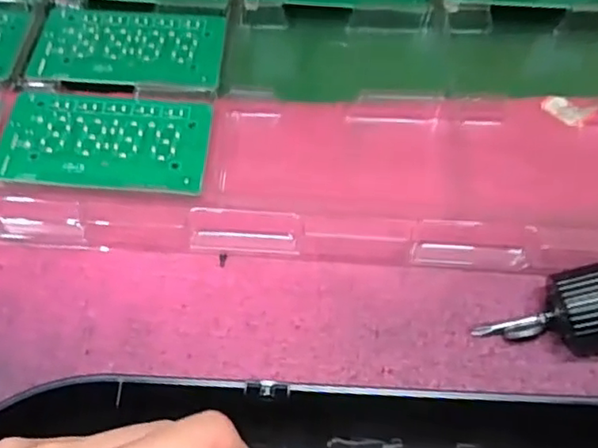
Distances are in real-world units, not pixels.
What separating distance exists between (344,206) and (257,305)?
0.218 feet

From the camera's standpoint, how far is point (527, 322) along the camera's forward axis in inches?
10.73

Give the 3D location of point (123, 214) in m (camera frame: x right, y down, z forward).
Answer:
(-0.084, -0.004, 0.290)

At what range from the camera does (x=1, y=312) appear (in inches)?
10.55

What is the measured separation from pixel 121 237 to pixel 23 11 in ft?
0.561

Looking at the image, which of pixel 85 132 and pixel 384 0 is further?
pixel 384 0

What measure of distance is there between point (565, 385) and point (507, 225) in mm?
74

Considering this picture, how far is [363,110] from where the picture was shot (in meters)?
0.336

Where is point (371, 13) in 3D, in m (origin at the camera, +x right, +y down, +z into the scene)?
(0.040, -0.123, 0.371)

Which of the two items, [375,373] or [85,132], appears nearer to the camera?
[375,373]

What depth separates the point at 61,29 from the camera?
34.7cm

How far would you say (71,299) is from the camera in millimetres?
274

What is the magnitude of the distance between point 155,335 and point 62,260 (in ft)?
0.198

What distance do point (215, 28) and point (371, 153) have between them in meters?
0.120

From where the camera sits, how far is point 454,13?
1.207ft

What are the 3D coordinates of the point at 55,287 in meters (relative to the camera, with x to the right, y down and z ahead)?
(-0.113, 0.030, 0.277)

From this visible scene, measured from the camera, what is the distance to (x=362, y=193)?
312 mm

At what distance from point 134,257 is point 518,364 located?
17.2 cm

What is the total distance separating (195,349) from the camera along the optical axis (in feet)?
0.871

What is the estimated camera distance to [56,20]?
0.352 metres

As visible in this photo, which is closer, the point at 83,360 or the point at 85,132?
the point at 83,360

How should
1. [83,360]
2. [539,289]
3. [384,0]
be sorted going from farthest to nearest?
1. [384,0]
2. [539,289]
3. [83,360]

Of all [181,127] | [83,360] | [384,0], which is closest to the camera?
[83,360]
